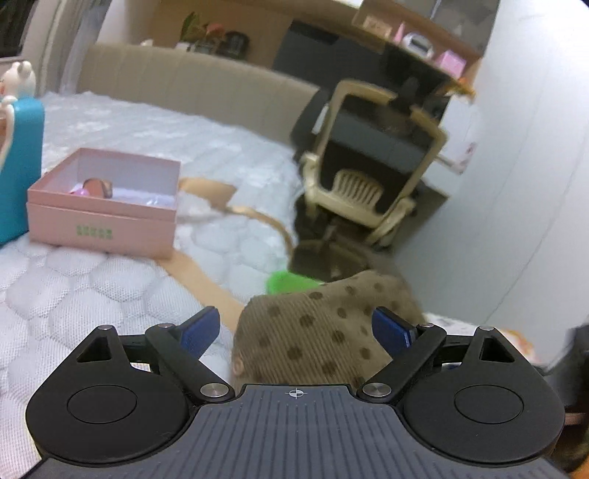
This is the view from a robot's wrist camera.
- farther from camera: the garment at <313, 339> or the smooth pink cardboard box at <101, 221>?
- the smooth pink cardboard box
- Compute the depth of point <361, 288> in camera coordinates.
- 0.241m
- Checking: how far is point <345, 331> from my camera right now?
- 0.199m
